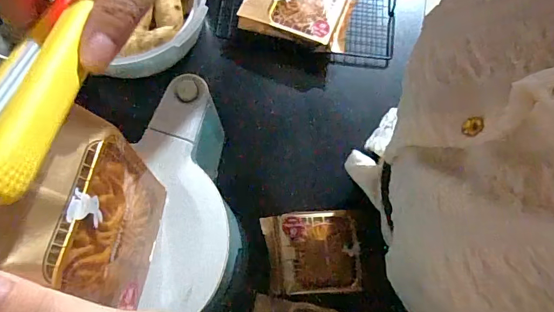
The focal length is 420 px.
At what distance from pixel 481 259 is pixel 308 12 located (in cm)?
41.7

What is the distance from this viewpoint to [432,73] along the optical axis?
26.3 cm

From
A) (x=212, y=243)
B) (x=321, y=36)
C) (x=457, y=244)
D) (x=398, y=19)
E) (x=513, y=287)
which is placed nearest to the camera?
(x=513, y=287)

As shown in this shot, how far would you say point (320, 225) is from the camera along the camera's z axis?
50.1 cm

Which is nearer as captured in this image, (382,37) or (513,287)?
(513,287)

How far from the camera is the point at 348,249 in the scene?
49.4 centimetres

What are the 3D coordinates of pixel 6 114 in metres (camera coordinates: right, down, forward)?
(-0.096, -0.015, 0.140)

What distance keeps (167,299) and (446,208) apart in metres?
0.17

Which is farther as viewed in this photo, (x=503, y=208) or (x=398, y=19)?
(x=398, y=19)

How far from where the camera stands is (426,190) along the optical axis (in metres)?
0.27

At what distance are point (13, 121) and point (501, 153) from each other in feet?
0.77

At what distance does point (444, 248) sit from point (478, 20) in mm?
126

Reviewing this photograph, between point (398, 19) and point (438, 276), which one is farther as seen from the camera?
point (398, 19)

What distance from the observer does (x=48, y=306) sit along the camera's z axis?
0.15 m

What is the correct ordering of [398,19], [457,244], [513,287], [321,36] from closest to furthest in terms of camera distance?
[513,287], [457,244], [321,36], [398,19]

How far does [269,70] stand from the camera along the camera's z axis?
595mm

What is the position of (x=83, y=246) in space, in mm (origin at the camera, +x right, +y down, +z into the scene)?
(-90, 42, 190)

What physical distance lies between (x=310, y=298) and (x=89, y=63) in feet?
1.28

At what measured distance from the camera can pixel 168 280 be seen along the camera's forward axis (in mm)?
264

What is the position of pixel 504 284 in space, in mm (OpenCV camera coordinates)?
(108, 61, 217)

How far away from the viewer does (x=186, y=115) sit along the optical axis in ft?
0.96

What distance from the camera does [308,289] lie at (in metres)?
0.48

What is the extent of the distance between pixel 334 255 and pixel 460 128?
27.2 cm
